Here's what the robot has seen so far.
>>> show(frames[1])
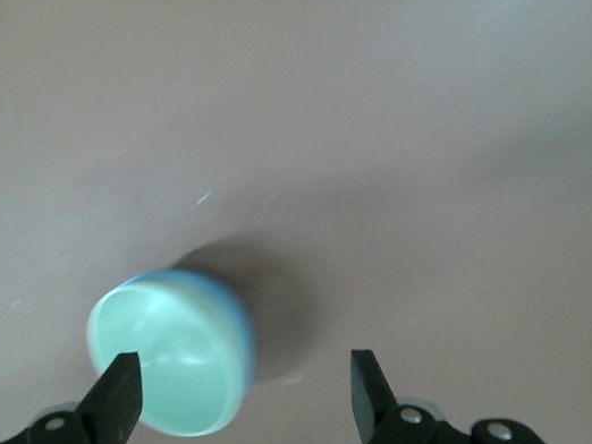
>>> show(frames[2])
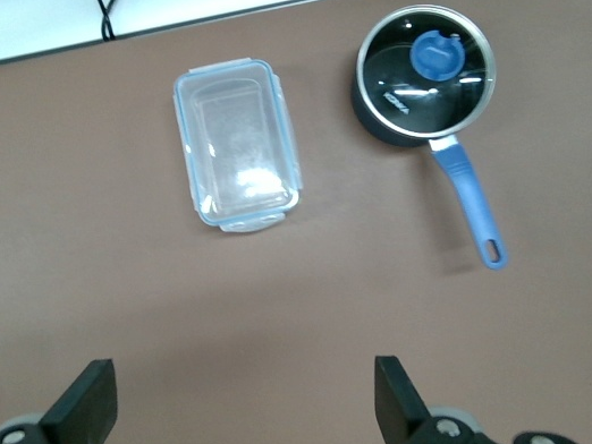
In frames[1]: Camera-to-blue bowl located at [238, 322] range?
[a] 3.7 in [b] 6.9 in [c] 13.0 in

c

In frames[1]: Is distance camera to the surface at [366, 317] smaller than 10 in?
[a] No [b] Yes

a

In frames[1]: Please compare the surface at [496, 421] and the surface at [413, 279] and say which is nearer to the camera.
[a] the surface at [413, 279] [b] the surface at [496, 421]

b

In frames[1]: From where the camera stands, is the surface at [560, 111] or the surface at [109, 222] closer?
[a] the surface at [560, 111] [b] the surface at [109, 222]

a

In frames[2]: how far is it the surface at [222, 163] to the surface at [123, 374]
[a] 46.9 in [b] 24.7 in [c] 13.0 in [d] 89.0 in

c

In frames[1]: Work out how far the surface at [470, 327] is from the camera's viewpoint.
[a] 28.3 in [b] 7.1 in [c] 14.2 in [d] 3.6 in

c

